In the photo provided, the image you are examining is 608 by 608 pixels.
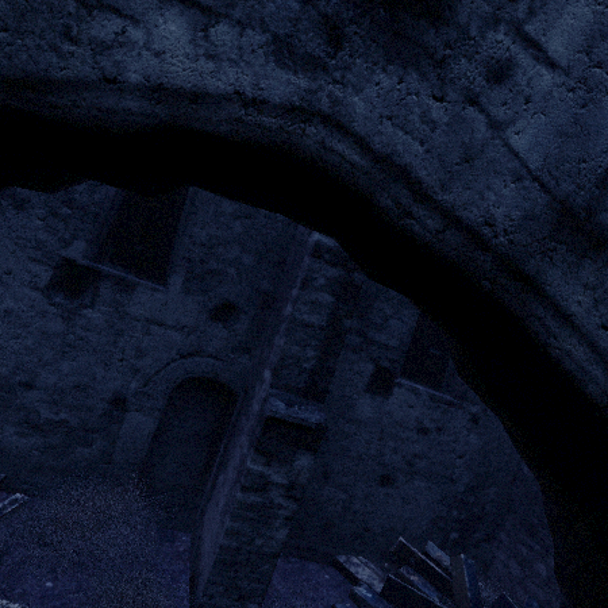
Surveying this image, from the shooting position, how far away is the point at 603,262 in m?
1.35

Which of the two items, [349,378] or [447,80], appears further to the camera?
[349,378]

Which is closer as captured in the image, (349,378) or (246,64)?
(246,64)

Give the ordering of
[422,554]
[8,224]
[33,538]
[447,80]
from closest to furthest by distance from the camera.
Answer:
[447,80] < [33,538] < [8,224] < [422,554]

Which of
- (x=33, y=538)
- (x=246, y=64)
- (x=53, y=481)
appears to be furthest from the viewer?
(x=53, y=481)

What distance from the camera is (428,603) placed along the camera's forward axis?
530 cm

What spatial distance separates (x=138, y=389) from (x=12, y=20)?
4738 millimetres

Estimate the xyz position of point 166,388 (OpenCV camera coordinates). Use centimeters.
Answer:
(-171, 103, 533)

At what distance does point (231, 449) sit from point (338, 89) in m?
4.52

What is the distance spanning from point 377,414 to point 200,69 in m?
5.54

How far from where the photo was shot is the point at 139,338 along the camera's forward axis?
5184mm

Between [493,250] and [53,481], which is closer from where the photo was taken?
[493,250]

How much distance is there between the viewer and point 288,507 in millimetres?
4290

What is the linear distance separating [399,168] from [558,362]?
773mm

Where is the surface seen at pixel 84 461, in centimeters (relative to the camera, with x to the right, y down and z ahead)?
(-265, 187, 516)

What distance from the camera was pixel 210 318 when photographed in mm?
5376

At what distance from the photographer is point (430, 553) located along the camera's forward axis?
20.6ft

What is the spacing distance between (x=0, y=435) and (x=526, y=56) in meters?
5.96

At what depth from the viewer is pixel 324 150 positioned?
1.21m

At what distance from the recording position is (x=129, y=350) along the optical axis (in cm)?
517

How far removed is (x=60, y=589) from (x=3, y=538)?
2.41 feet

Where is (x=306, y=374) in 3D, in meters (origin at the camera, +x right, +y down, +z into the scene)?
(0.00, 0.71, 4.45)

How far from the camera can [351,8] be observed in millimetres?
1165
